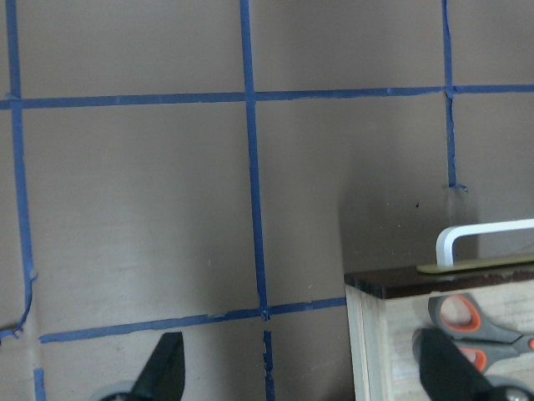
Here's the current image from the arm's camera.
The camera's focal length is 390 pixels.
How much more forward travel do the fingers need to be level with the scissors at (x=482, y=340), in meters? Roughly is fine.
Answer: 0.19 m.
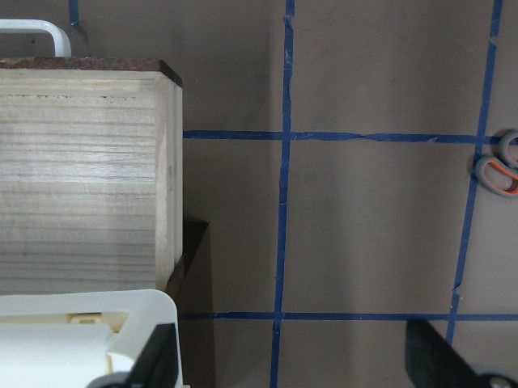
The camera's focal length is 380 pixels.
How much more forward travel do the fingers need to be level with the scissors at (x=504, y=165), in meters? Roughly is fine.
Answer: 0.32 m.
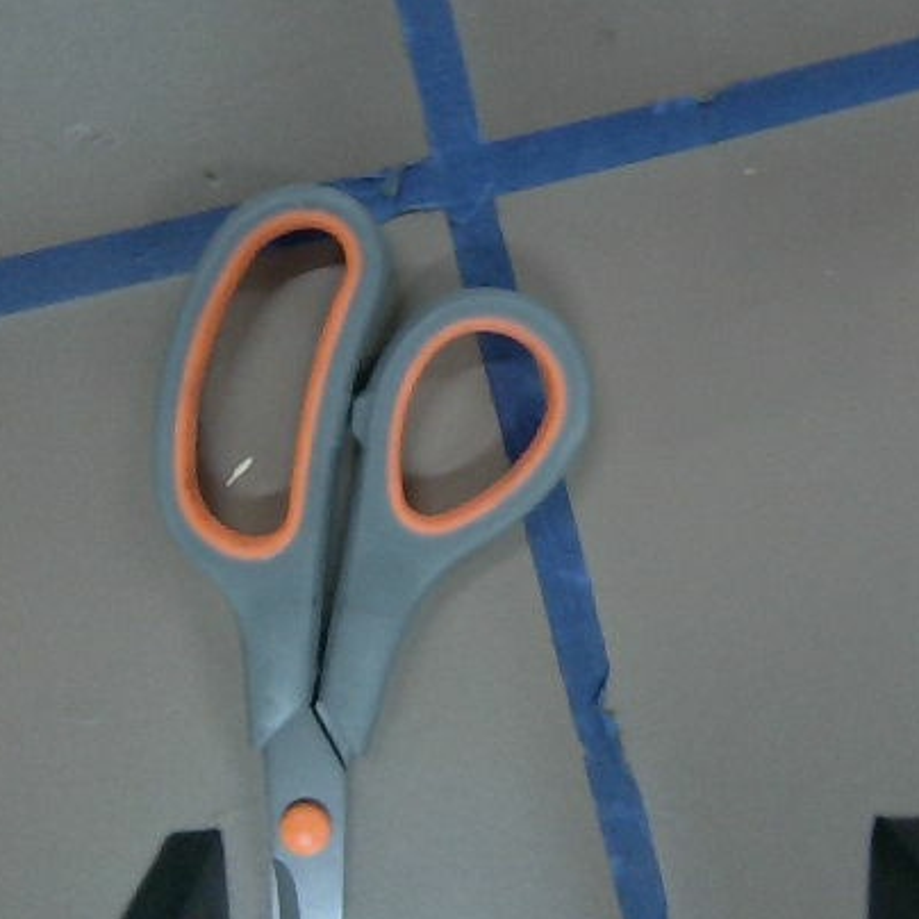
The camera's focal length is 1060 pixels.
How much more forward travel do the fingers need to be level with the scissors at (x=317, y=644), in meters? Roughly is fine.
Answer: 0.04 m.
